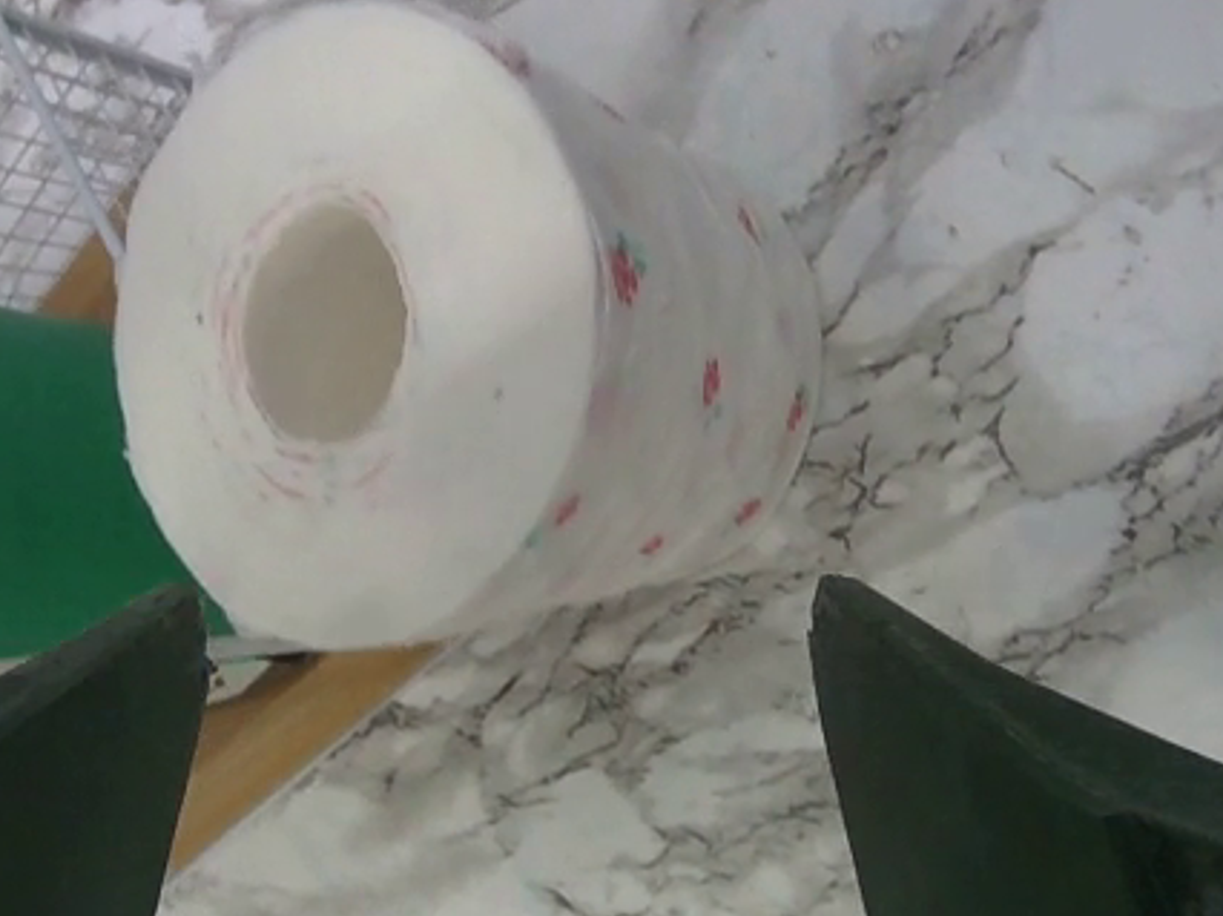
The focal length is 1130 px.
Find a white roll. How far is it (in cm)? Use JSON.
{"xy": [469, 354], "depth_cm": 17.9}
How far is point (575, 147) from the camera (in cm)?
17.6
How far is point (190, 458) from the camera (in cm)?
21.2
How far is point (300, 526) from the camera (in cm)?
19.8
